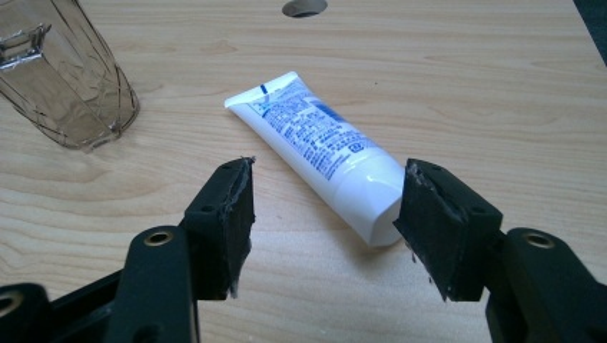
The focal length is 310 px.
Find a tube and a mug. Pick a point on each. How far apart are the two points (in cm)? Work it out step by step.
Tube: pixel (314, 146), depth: about 16.1 cm
Mug: pixel (65, 79), depth: about 17.5 cm
Difference across the image: about 14.6 cm
Depth difference = 17.5 - 16.1 = 1.4 cm
Total distance = sqrt(difference across the image^2 + depth difference^2) = sqrt(14.6^2 + 1.4^2) = 14.7 cm
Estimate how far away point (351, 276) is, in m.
0.15
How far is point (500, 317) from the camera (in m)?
0.07
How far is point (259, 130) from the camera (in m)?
0.20
